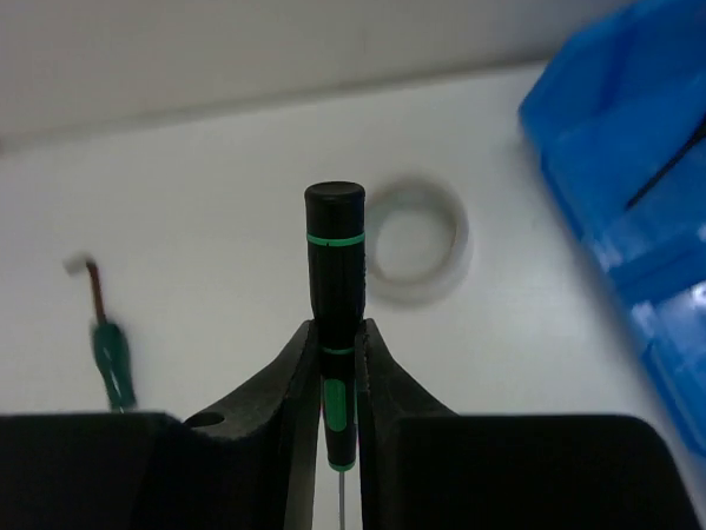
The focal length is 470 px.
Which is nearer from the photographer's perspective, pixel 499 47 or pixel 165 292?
pixel 499 47

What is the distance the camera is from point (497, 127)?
0.41m

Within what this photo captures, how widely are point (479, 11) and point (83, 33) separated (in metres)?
0.33

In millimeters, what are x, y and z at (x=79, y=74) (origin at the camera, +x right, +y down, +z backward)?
(-265, -185, -452)

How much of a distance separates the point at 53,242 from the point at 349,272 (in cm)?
57.5

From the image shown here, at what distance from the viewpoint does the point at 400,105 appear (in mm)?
444

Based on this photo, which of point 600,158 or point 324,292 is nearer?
point 324,292

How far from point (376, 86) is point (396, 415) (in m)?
0.42

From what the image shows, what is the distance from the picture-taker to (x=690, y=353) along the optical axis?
0.32m

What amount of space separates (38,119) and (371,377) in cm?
60.8

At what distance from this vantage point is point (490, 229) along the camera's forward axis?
1.286 ft

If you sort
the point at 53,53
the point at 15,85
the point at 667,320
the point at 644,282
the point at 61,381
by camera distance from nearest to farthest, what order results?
the point at 644,282, the point at 667,320, the point at 53,53, the point at 15,85, the point at 61,381

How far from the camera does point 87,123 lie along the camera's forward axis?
21.34 inches

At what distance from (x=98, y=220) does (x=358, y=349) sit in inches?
20.90

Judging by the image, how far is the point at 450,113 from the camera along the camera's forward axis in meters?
0.42

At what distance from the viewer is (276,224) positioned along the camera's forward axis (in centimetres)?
46.3

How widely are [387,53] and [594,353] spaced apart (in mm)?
297

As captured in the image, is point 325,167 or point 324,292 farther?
point 325,167

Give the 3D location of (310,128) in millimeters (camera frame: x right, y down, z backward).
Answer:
(-43, -138, -473)

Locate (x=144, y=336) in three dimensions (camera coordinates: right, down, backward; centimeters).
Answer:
(-22.0, 7.5, -49.0)

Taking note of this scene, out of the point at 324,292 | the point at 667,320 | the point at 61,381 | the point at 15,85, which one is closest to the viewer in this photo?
the point at 324,292

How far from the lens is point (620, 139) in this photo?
1.214 ft

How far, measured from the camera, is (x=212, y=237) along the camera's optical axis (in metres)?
0.49
